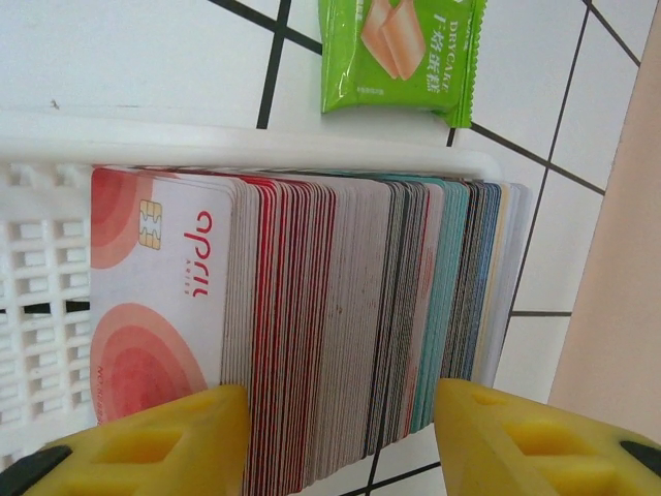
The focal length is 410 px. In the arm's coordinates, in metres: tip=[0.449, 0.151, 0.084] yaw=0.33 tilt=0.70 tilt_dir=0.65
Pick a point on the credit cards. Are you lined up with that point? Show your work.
Credit cards: at (310, 320)
Where the gripper would land, going straight down: (312, 383)
Error right in the picture ≈ 0.000 m
Error up in the picture ≈ 0.017 m
Picture right, in the arm's axes = (cos(yaw), sin(yaw)) = (cos(0.33), sin(0.33)) = (0.946, 0.324)
Picture up, in the arm's axes = (-sin(yaw), cos(yaw)) = (-0.324, 0.946)
Move = error right × picture right + error up × picture up = 0.000 × (0.946, 0.324) + 0.017 × (-0.324, 0.946) = (-0.006, 0.016) m
Target = tip + move = (0.449, 0.151) + (-0.006, 0.016) = (0.443, 0.167) m
Distance to move = √((-0.006)² + 0.016²) = 0.017 m
Lined up (within 0.02 m)? 0.017 < 0.02, so yes
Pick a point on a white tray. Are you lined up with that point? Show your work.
White tray: at (41, 258)
Where the gripper would land, going straight down: (312, 383)
Error right in the picture ≈ -0.048 m
Error up in the picture ≈ 0.029 m
Picture right, in the arm's axes = (cos(yaw), sin(yaw)) = (cos(0.33), sin(0.33)) = (0.946, 0.324)
Picture up, in the arm's axes = (-sin(yaw), cos(yaw)) = (-0.324, 0.946)
Move = error right × picture right + error up × picture up = -0.048 × (0.946, 0.324) + 0.029 × (-0.324, 0.946) = (-0.055, 0.012) m
Target = tip + move = (0.449, 0.151) + (-0.055, 0.012) = (0.394, 0.163) m
Distance to move = √((-0.055)² + 0.012²) = 0.056 m
Lined up (within 0.02 m)? 0.056 ≥ 0.02, so no
